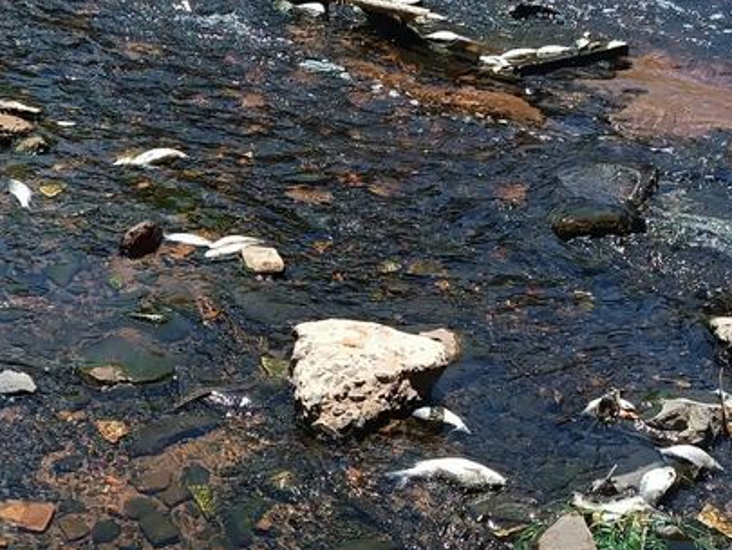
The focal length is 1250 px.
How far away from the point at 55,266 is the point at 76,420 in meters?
1.10

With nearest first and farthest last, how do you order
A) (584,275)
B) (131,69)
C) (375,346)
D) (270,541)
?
(270,541), (375,346), (584,275), (131,69)

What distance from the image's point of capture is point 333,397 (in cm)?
445

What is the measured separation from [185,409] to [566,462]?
137 cm

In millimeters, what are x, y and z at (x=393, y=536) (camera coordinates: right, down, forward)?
(86, 840, 4036)

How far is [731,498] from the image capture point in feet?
14.4

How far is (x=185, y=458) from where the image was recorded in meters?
4.29

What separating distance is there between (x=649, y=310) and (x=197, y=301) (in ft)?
6.32

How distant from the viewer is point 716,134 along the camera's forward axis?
7.22 metres

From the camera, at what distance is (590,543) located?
13.1 ft

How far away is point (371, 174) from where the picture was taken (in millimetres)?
6420

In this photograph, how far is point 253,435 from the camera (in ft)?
14.5

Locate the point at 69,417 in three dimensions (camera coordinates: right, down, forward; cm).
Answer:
(-106, 51, 441)

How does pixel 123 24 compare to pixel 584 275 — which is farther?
pixel 123 24

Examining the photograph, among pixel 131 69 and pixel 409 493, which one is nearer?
pixel 409 493

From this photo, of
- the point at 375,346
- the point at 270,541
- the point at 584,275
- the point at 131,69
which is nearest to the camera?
the point at 270,541

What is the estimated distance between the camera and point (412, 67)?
308 inches

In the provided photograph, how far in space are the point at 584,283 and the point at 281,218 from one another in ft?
4.67

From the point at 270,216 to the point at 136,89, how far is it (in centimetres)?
167

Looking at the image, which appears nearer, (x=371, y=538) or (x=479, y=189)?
(x=371, y=538)

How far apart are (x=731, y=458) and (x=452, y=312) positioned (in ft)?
4.22

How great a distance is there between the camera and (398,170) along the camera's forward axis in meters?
6.49

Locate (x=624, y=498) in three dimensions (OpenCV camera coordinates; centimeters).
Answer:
(86, 75, 427)
